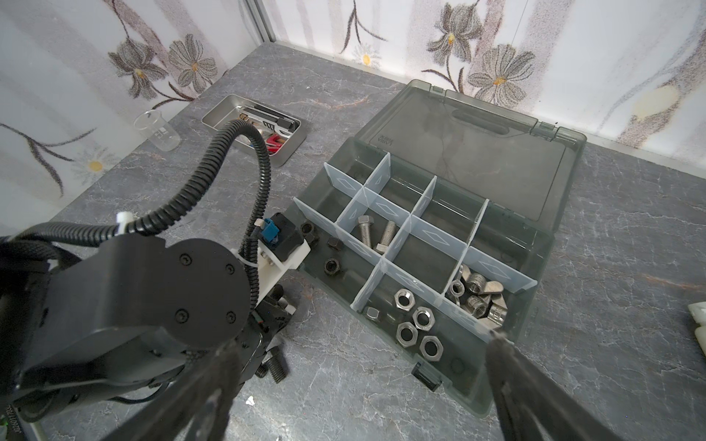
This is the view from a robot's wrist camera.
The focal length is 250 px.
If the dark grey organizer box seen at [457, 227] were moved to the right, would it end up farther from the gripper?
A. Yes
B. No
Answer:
A. Yes
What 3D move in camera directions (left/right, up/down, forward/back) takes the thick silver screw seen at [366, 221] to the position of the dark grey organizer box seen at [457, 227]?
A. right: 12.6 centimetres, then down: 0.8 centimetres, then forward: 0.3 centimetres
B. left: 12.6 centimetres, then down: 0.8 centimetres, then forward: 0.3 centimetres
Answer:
A. right: 12.6 centimetres, then down: 0.8 centimetres, then forward: 0.3 centimetres
